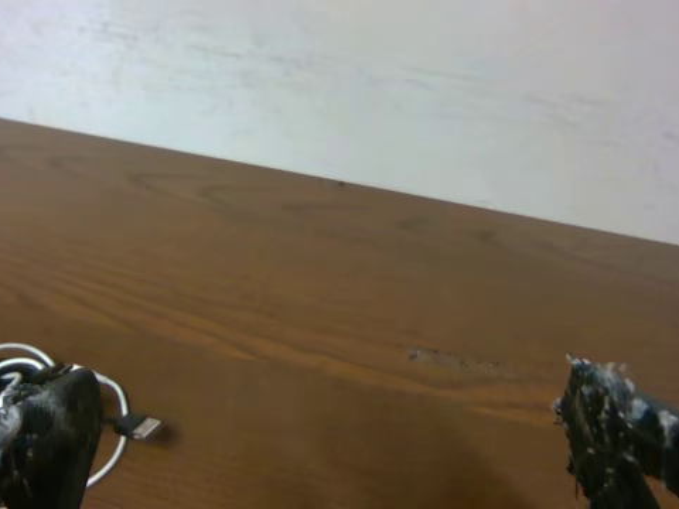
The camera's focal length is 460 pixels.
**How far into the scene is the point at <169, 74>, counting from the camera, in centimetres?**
57.9 cm

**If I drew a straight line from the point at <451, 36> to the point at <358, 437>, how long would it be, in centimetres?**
43.5 cm

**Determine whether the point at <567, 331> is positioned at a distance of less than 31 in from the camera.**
yes

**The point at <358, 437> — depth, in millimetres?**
285 mm

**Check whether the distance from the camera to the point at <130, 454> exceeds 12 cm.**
yes

